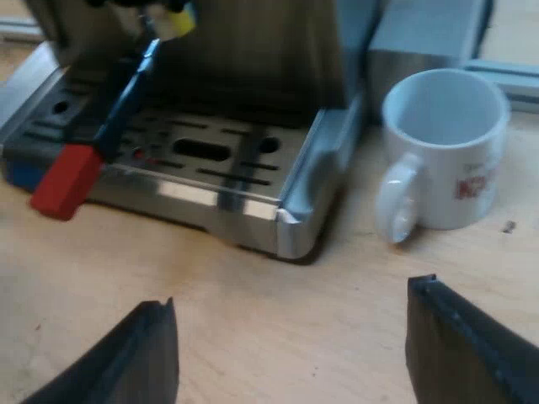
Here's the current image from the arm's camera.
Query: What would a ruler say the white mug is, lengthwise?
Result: about 12.2 cm
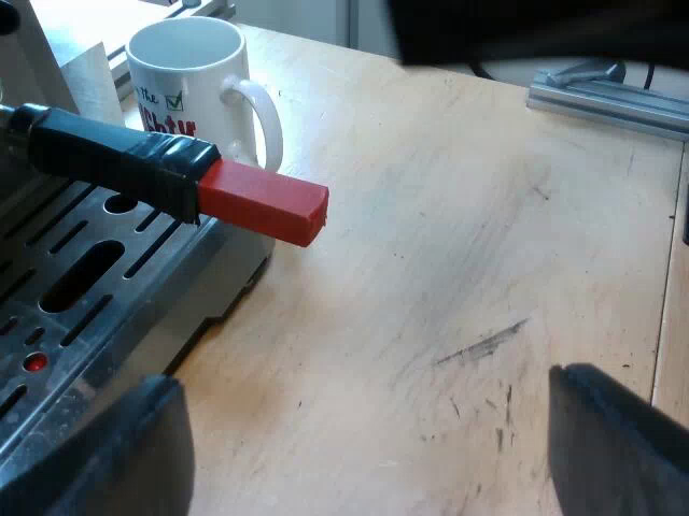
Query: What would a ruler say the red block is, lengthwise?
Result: about 4.9 cm
